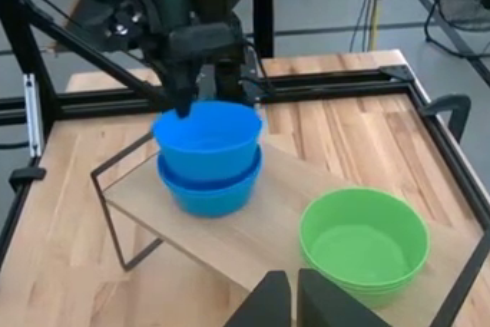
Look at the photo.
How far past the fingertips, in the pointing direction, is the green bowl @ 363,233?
approx. 34.6 centimetres

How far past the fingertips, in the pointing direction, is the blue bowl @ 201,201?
approx. 38.2 centimetres

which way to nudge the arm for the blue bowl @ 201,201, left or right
left

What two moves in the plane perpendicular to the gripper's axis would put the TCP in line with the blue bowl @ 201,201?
6.5 centimetres left, then 11.4 centimetres down

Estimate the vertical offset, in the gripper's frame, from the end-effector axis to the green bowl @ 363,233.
13.6 centimetres down

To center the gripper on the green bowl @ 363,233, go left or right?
right

